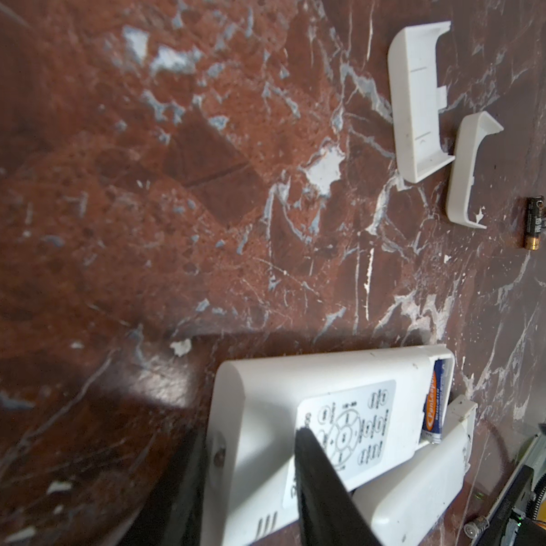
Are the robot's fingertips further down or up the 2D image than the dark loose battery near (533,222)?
down
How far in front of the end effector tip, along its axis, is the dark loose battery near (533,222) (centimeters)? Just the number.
18.9
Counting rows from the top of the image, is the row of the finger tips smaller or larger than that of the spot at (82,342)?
larger
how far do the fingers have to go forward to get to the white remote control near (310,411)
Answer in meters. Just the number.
0.009
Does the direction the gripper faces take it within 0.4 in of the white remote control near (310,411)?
no
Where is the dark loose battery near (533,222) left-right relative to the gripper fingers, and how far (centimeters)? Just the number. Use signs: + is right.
24.8
